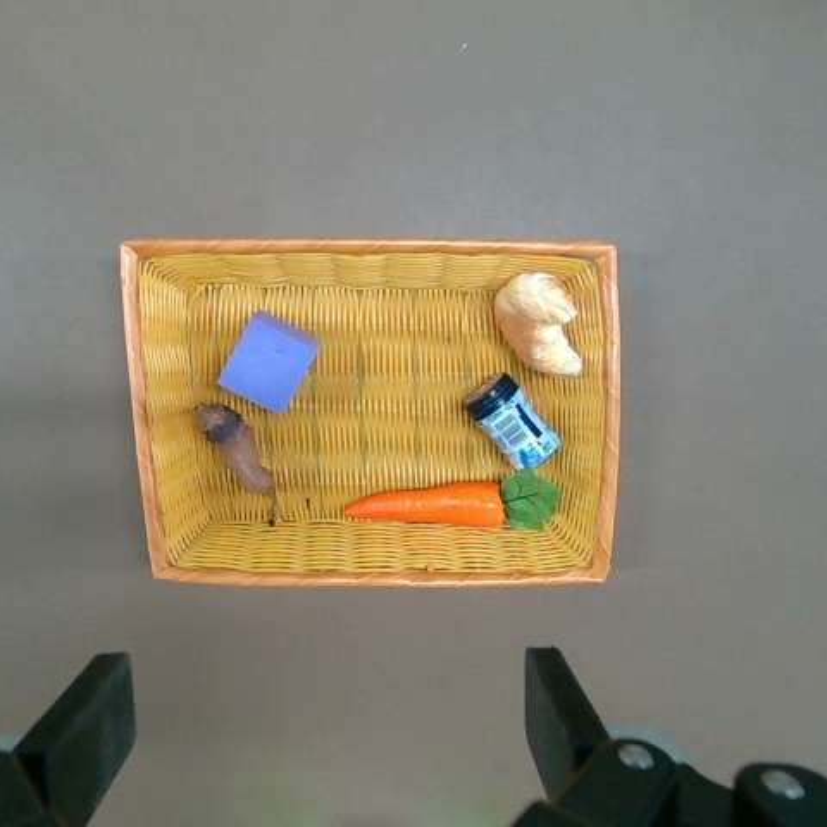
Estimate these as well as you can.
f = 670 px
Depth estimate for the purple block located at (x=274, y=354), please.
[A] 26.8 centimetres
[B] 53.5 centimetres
[B]
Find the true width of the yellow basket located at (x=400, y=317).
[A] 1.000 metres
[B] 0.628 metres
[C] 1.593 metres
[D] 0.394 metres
[D]
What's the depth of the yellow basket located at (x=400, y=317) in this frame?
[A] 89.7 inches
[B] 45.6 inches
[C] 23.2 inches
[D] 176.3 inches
[C]
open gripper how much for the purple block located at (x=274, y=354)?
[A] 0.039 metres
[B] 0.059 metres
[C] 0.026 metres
[B]
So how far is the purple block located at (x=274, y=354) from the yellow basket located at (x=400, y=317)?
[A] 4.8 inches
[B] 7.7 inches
[A]
